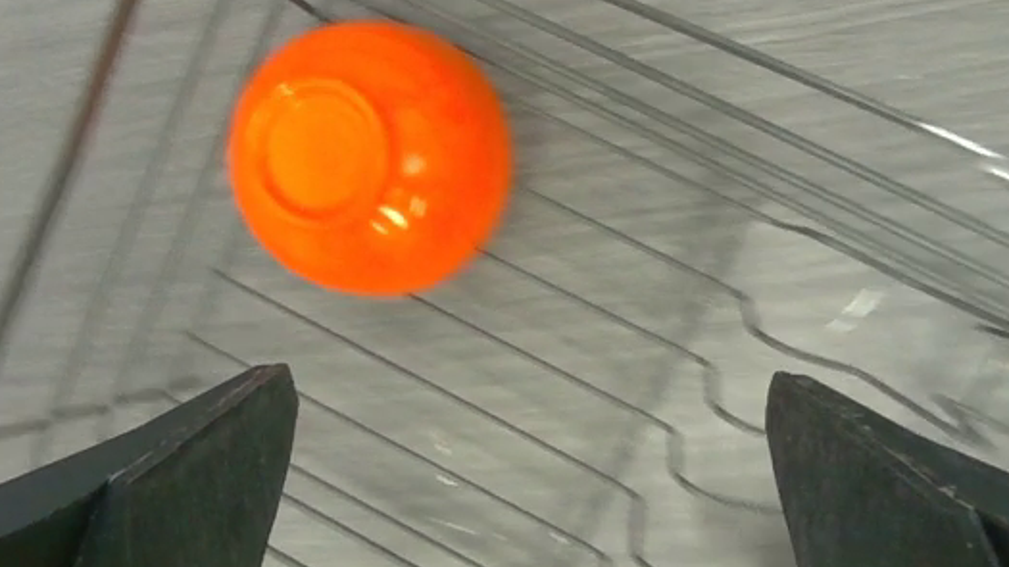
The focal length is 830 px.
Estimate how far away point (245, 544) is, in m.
0.126
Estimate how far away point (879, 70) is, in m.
0.332
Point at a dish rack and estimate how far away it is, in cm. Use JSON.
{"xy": [527, 535], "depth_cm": 36.9}
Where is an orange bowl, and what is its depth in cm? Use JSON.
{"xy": [369, 156], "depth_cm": 27.8}
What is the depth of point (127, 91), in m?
0.381
